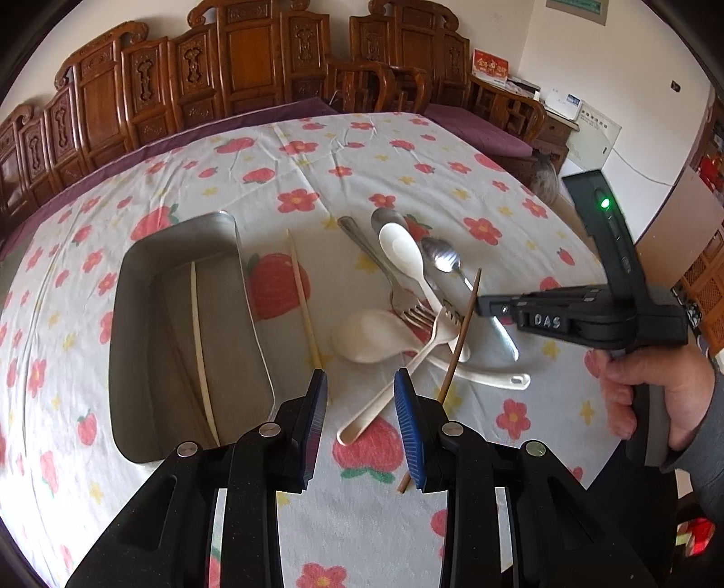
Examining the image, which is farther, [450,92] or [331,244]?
[450,92]

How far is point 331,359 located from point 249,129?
554 millimetres

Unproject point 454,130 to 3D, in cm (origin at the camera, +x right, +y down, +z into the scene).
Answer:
(33.1, -63.0, 80.0)

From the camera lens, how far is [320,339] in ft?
0.735

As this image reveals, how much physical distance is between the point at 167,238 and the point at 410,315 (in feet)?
0.804

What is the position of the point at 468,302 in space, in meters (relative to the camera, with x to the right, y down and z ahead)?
(0.096, -0.005, 0.237)

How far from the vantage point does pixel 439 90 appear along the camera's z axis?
1.089 metres

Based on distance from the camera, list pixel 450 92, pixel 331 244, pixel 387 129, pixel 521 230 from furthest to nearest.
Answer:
pixel 450 92, pixel 387 129, pixel 521 230, pixel 331 244

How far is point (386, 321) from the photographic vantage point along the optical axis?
212 millimetres

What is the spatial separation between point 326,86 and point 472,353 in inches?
48.89

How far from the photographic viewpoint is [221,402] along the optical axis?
0.184 meters

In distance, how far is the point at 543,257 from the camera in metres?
0.317

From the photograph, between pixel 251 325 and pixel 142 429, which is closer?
pixel 142 429

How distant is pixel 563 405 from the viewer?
0.660 ft

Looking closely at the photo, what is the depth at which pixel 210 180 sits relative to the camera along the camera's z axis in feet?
1.160

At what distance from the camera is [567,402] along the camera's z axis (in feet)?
0.666

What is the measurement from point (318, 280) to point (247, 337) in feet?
0.277
